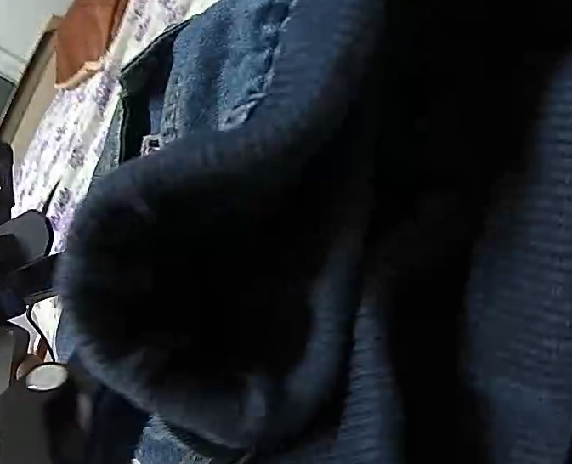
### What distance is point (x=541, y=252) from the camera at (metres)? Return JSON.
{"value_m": 0.067}

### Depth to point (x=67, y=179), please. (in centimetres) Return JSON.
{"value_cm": 58.5}

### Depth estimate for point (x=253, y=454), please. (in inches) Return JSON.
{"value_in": 3.2}

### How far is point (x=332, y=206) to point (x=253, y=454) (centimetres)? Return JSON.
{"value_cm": 4.3}

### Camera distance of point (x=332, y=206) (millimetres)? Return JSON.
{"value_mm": 74}

